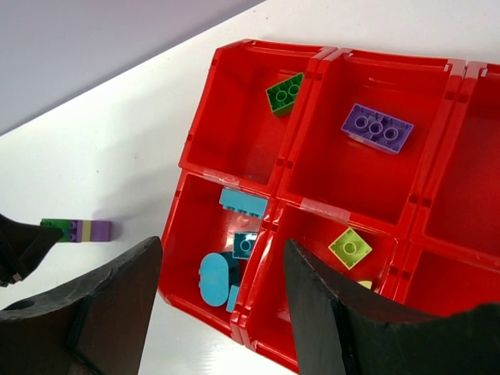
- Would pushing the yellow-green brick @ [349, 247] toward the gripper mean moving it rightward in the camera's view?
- No.
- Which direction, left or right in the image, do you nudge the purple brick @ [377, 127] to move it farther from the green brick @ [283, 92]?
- Right.
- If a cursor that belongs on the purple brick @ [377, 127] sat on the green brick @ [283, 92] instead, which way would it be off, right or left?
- Left.
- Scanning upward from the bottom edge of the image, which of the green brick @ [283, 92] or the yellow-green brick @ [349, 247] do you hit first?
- The yellow-green brick.
